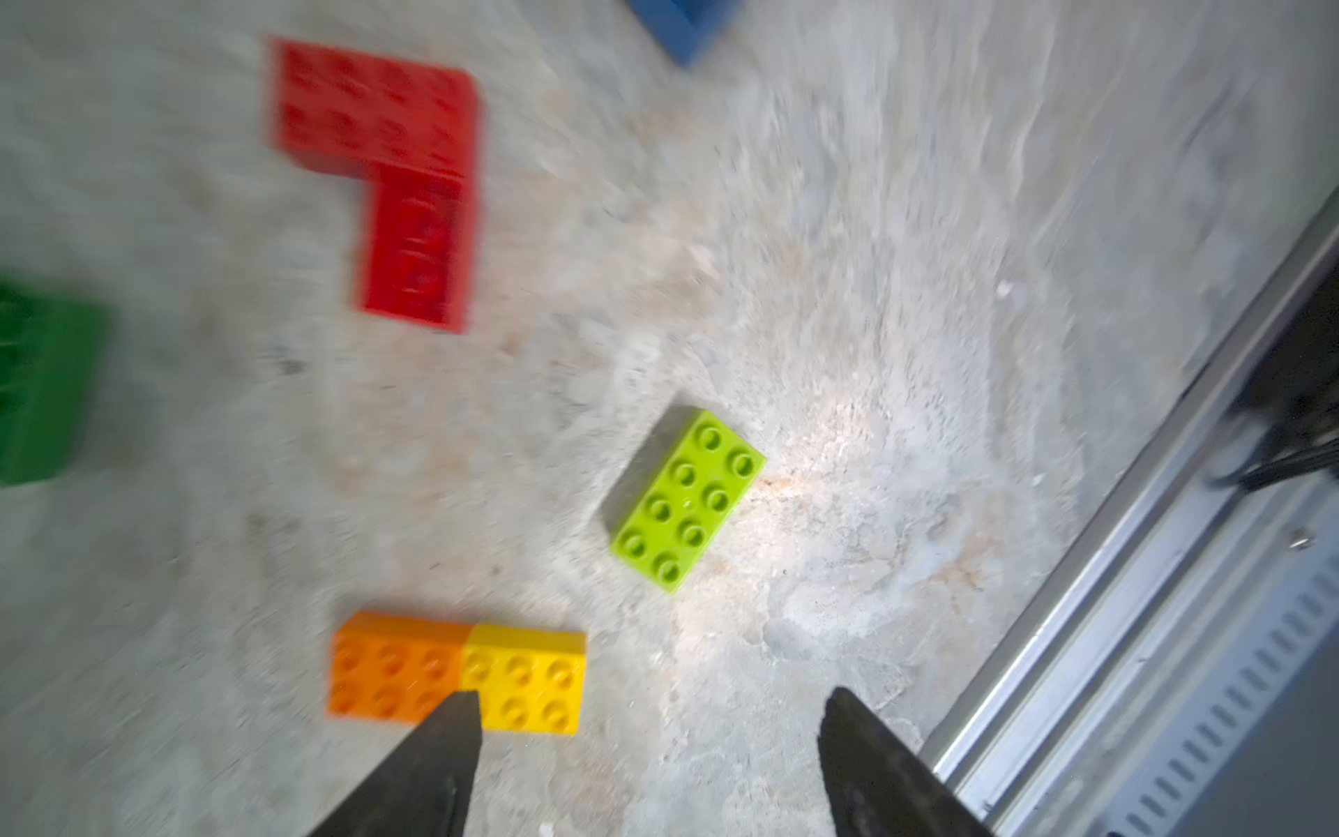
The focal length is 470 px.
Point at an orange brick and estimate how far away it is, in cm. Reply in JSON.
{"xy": [394, 669], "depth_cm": 17.6}
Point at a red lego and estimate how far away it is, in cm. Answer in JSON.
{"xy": [406, 146], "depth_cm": 15.4}
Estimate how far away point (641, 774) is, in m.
0.205
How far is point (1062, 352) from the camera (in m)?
0.205
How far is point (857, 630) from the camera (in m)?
0.209
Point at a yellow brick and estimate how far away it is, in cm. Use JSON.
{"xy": [524, 678], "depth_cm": 18.3}
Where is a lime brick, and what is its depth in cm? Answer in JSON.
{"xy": [684, 499], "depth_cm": 19.1}
